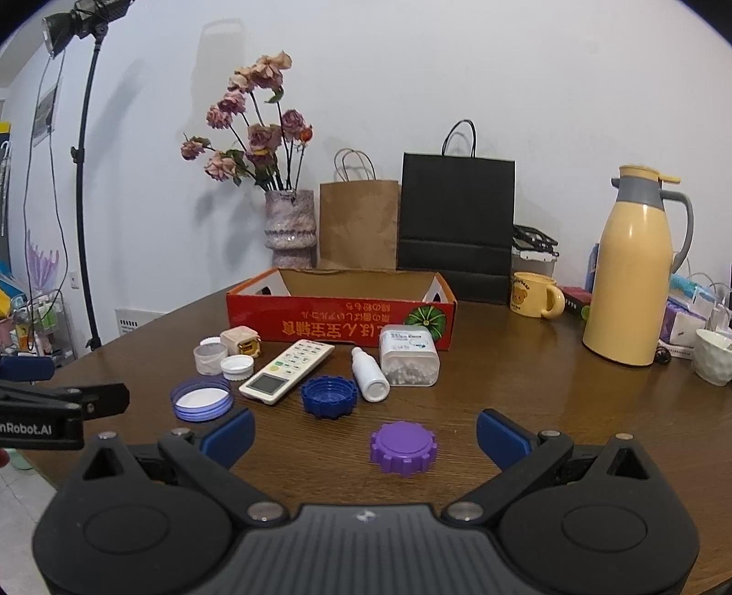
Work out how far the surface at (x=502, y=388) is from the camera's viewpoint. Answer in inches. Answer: 14.5 inches
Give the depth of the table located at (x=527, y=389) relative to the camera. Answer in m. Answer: 0.364 metres
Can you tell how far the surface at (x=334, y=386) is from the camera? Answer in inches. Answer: 13.4 inches
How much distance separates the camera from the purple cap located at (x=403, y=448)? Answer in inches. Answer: 9.6 inches
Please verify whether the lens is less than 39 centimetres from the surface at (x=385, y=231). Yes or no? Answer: No
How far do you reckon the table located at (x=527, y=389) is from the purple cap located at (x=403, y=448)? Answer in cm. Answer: 20.4 centimetres
